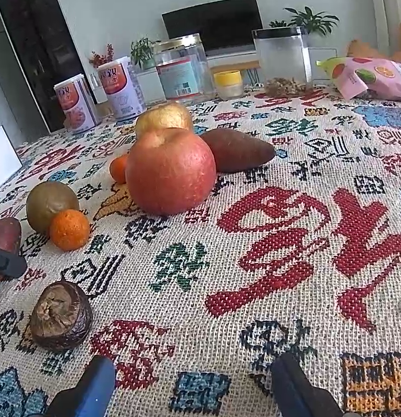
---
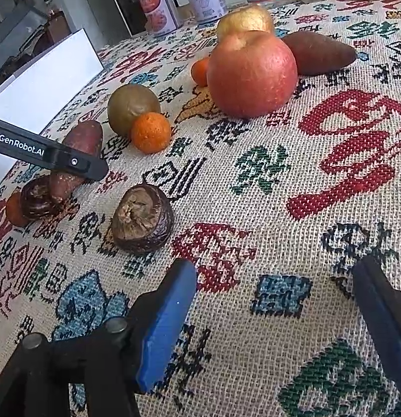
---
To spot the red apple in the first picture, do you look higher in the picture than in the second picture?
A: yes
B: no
B: no
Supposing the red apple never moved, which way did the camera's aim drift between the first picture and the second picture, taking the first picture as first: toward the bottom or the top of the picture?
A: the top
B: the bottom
B: the bottom
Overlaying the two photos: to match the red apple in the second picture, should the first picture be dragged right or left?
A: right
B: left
A: right
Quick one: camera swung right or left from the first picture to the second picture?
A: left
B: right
A: left
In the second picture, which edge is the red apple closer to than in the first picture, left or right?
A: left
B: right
B: right
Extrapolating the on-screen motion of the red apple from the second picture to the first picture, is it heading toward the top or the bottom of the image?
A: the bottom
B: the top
A: the bottom
